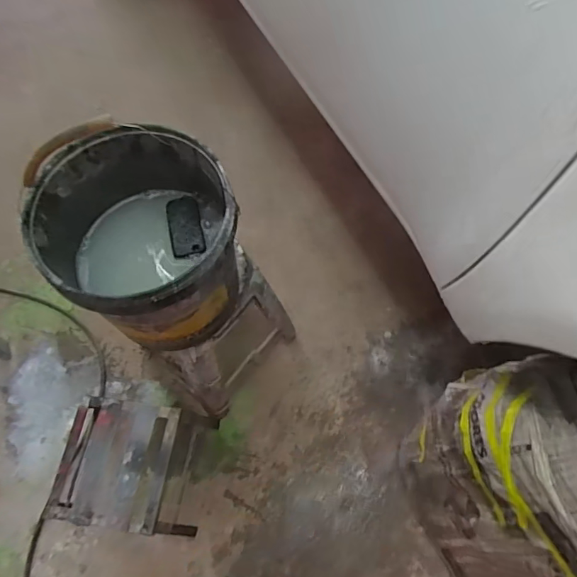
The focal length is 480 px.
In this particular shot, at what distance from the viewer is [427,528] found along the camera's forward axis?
3.881 feet

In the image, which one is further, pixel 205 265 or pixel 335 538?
pixel 335 538

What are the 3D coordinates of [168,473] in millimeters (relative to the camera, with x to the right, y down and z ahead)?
(-277, 425, 1110)

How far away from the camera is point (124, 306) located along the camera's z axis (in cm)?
64.3

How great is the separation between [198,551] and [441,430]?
678 millimetres

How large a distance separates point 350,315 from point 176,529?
73.5 centimetres

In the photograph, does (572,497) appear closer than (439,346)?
Yes

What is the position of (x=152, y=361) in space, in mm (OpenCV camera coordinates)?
(-374, 200, 1331)

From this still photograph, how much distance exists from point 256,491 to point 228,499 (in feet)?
0.25

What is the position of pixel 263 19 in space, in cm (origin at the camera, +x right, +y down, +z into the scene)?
(-5.8, -62.5, 112.1)

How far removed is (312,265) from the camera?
4.820 ft

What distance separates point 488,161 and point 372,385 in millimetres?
901

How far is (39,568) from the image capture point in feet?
3.72

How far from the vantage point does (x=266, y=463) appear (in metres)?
1.29

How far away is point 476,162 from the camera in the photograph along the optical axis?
63.3cm

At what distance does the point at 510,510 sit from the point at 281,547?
641 millimetres

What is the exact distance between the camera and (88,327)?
132.0 centimetres

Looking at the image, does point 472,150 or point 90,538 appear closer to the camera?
point 472,150

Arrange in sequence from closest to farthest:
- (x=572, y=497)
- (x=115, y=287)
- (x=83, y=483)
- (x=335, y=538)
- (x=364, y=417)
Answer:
(x=572, y=497)
(x=115, y=287)
(x=83, y=483)
(x=335, y=538)
(x=364, y=417)

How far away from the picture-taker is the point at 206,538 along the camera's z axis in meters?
1.18

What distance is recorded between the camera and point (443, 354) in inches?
54.84

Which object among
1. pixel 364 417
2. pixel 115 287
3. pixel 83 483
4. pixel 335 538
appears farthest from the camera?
pixel 364 417

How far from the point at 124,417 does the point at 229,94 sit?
1345 mm
